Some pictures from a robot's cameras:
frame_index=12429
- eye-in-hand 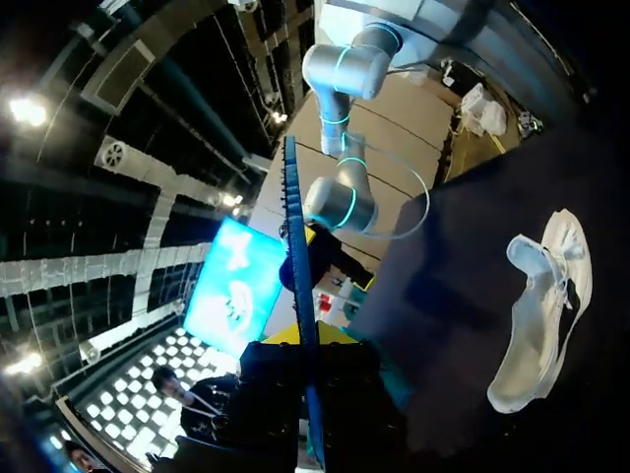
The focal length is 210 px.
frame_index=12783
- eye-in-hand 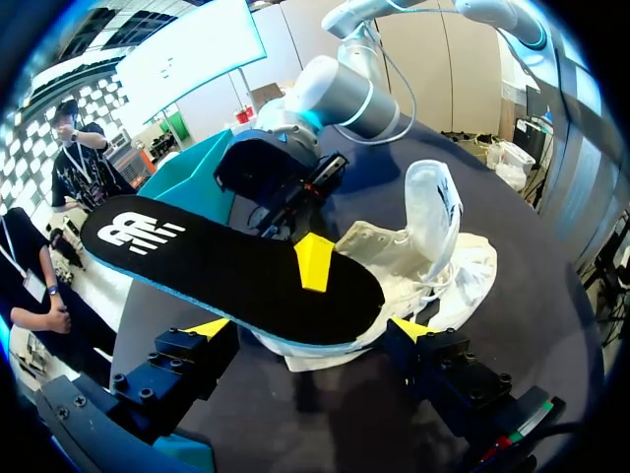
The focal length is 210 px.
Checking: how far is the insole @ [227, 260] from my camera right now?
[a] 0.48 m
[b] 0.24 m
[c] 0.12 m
[c]
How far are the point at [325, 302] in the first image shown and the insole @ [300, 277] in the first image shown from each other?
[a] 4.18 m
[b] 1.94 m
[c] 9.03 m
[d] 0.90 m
[b]
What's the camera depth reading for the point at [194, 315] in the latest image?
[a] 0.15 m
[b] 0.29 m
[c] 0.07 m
[b]
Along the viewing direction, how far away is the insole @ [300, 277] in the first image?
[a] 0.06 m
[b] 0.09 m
[b]
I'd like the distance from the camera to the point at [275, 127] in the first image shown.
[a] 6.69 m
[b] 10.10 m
[a]
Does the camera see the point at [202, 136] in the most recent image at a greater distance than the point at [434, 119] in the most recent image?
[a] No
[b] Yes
[b]
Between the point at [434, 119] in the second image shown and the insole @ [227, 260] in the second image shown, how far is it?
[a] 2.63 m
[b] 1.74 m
[a]
